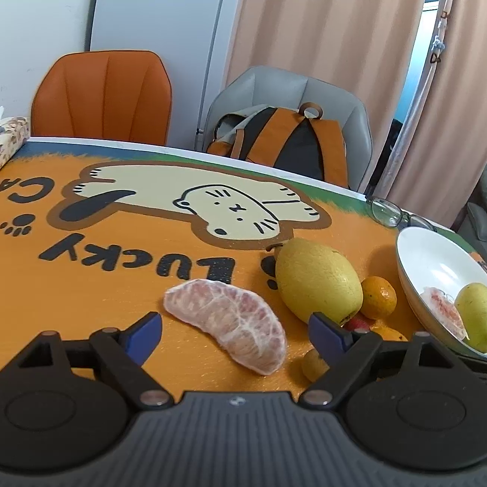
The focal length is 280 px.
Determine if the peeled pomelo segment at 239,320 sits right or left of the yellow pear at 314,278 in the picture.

left

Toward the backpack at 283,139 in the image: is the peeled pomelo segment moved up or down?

up

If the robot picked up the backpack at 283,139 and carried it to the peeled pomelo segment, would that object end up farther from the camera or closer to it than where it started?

closer

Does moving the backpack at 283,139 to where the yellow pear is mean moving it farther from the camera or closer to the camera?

closer

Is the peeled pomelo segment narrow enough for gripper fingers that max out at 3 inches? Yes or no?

yes

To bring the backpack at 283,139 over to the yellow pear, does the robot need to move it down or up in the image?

down

